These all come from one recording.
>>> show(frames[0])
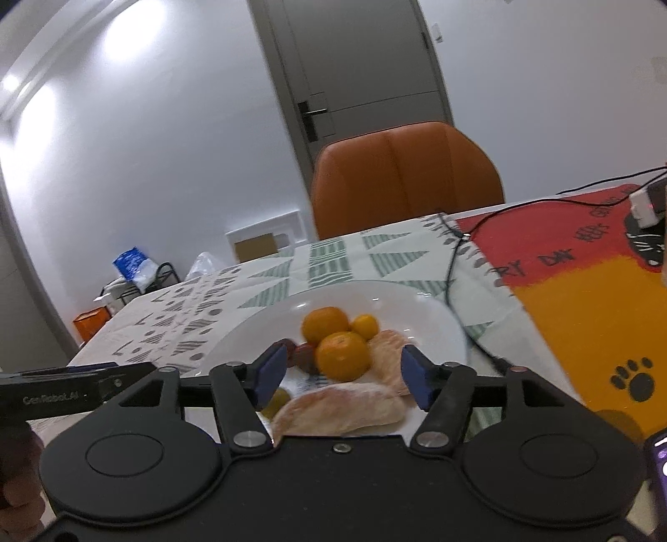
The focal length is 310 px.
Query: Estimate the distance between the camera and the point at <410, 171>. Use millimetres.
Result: 748 mm.
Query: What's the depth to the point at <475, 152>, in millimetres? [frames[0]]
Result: 681 mm.
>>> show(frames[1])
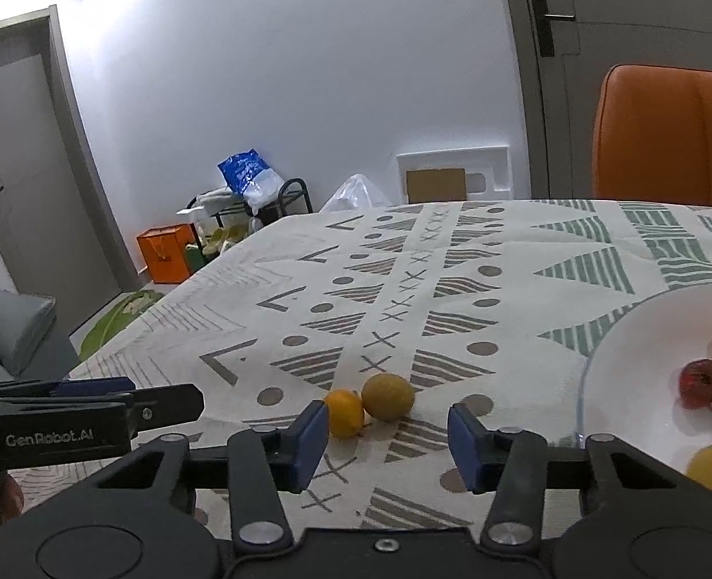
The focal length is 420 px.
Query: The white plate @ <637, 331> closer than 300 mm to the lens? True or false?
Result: True.
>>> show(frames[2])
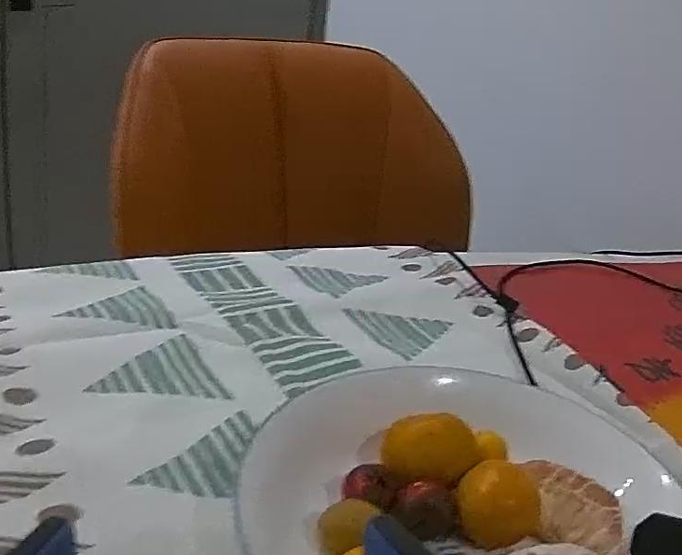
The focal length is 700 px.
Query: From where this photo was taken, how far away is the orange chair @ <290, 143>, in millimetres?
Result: 845 mm.
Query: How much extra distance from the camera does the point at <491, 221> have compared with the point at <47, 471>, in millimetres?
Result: 1030 mm.
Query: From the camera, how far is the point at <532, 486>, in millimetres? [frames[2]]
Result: 284 mm.
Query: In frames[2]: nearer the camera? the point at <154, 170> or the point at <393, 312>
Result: The point at <393, 312>.
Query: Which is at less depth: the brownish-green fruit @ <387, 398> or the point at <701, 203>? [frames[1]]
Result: The brownish-green fruit @ <387, 398>.
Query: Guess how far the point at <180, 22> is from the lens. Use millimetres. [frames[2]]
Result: 1597 mm.
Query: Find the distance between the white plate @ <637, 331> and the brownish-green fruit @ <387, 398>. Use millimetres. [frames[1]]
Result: 133 mm.
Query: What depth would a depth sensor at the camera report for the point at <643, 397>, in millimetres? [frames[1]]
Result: 161 mm.
